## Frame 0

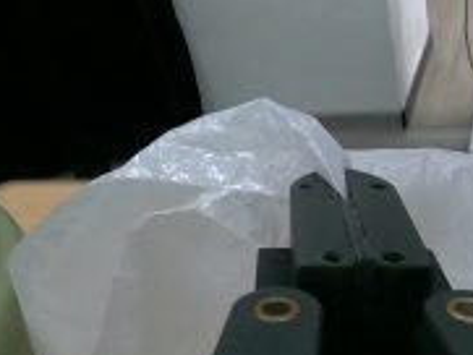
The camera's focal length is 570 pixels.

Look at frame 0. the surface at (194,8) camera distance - 195 cm.
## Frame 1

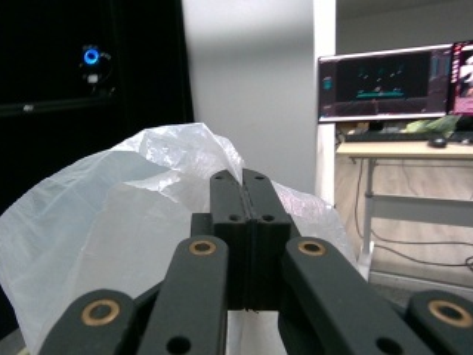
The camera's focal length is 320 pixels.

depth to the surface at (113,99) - 150 cm.
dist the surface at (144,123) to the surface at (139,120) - 3 cm.
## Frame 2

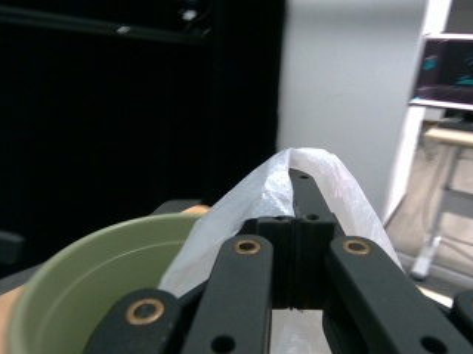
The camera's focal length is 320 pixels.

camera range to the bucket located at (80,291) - 28 cm.
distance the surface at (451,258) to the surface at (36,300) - 206 cm.
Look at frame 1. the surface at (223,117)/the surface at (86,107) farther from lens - The surface at (223,117).
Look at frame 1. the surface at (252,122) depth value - 192 cm.
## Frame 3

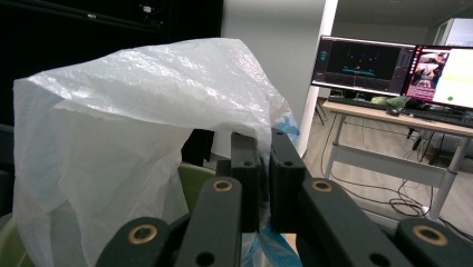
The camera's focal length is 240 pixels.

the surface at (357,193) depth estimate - 197 cm.
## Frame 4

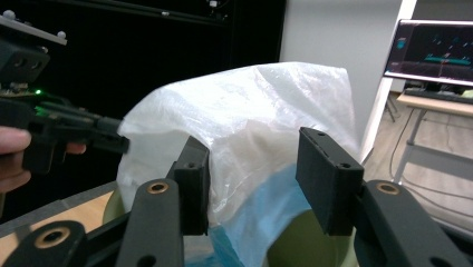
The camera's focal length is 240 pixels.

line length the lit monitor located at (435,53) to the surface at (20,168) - 194 cm.
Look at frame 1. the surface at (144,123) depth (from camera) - 167 cm.
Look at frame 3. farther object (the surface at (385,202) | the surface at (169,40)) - The surface at (385,202).
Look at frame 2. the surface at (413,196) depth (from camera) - 254 cm.
